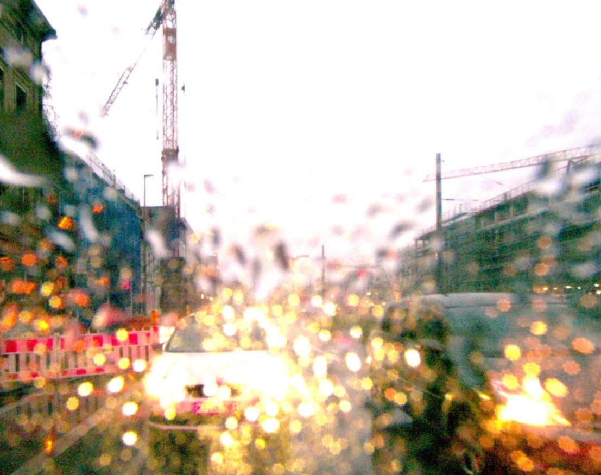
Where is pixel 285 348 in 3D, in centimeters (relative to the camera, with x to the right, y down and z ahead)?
(-19, 129, 563)

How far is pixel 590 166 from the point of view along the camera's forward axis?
7313cm

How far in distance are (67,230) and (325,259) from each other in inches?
1780

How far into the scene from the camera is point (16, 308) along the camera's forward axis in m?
19.0

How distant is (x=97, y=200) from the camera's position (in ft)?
86.6

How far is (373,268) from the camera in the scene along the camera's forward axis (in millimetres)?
42995

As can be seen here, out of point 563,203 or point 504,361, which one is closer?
point 504,361

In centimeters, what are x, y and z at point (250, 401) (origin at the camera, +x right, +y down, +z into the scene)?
(-57, 183, 526)

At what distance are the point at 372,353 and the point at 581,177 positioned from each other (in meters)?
79.8

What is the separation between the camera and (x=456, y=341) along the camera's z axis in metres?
7.06

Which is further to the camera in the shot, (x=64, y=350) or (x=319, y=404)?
(x=64, y=350)

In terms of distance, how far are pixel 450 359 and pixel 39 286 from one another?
20.9m

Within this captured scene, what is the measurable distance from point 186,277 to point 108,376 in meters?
25.0

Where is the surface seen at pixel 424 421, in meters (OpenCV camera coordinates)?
(1.25, 1.90, 5.04)

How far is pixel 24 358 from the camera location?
9205 mm

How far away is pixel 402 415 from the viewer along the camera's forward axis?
18.4ft

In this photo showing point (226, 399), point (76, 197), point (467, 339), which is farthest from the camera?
point (76, 197)

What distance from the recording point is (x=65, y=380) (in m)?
9.56

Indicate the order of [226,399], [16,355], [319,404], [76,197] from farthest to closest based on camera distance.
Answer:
[76,197], [16,355], [319,404], [226,399]

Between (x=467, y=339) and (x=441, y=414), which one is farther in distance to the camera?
(x=467, y=339)

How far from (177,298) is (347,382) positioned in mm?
25705

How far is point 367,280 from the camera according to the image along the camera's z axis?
141 ft

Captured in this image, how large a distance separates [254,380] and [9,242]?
17.5m
